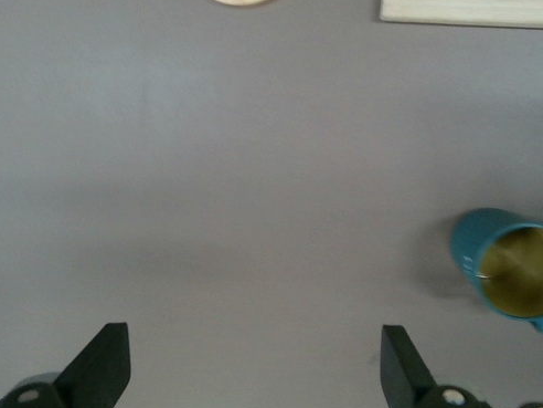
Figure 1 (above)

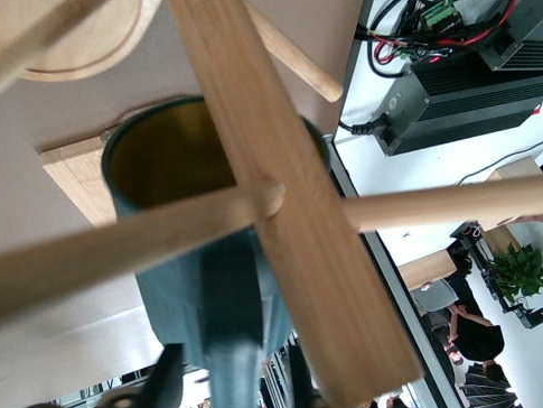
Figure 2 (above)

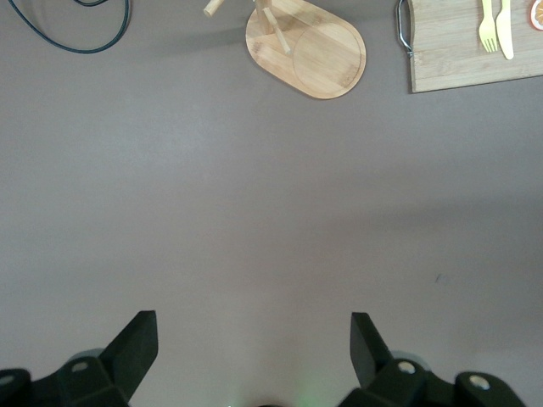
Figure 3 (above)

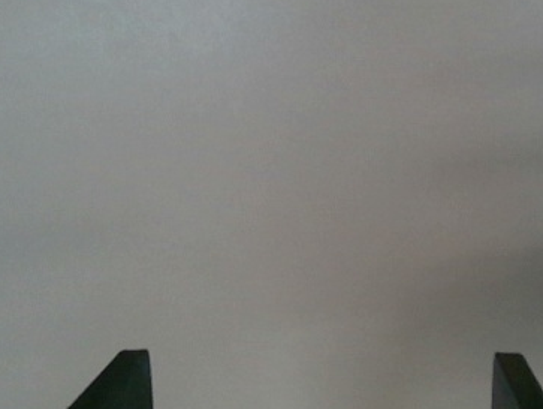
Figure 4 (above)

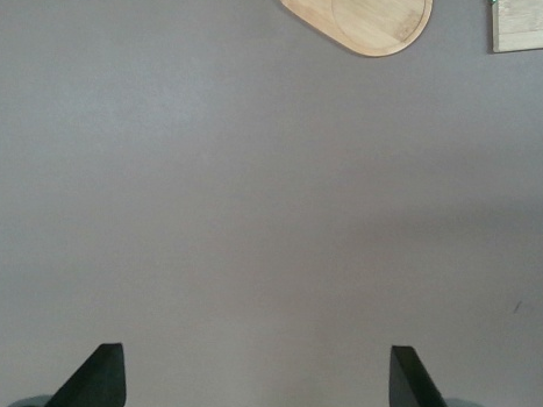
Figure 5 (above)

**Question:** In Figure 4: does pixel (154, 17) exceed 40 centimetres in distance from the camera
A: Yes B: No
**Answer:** A: Yes

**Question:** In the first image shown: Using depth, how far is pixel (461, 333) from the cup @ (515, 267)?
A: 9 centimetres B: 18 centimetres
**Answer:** A: 9 centimetres

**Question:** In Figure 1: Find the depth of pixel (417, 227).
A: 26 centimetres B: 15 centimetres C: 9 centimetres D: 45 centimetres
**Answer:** D: 45 centimetres

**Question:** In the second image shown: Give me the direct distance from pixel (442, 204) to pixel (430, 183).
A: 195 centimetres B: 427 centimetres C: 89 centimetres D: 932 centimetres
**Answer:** C: 89 centimetres

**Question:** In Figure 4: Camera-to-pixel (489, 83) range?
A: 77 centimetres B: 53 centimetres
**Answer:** B: 53 centimetres

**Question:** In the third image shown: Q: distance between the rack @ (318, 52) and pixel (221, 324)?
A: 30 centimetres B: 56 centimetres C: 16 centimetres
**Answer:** B: 56 centimetres

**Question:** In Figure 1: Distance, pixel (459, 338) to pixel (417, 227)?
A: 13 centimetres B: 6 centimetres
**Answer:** A: 13 centimetres

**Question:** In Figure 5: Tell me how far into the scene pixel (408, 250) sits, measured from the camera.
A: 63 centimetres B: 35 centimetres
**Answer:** A: 63 centimetres

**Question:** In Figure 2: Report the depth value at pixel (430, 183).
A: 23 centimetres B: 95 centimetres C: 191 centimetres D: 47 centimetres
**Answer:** B: 95 centimetres

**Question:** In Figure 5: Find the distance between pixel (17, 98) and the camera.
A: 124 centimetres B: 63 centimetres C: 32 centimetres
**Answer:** B: 63 centimetres

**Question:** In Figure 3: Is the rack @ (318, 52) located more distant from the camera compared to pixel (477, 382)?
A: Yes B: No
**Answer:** A: Yes

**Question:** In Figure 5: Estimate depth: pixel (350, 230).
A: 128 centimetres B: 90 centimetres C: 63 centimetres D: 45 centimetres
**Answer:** C: 63 centimetres

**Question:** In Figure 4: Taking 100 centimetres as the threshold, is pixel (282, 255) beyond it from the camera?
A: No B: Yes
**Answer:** A: No

